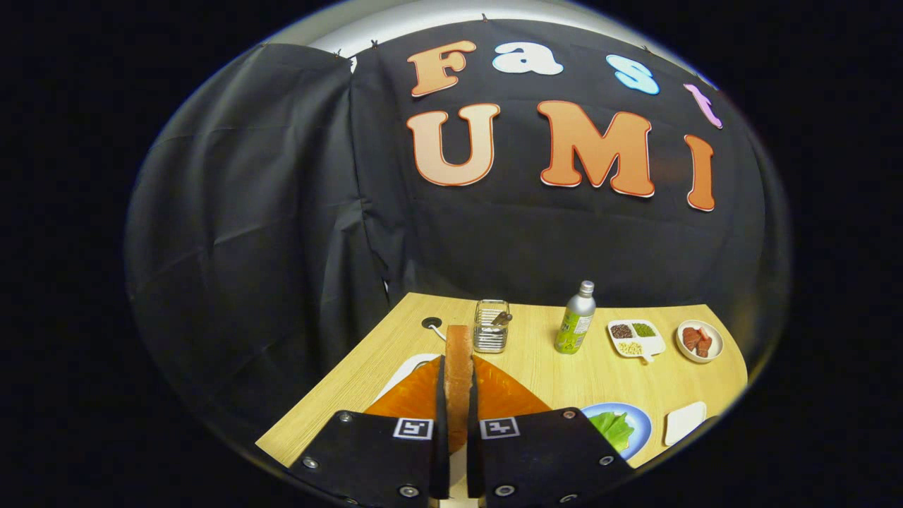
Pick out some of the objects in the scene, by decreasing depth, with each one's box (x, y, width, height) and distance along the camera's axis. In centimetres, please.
- orange letter: [406, 104, 94, 82]; 67.6 cm
- orange letter: [538, 101, 117, 96]; 42.5 cm
- green bottle: [554, 281, 42, 73]; 38.7 cm

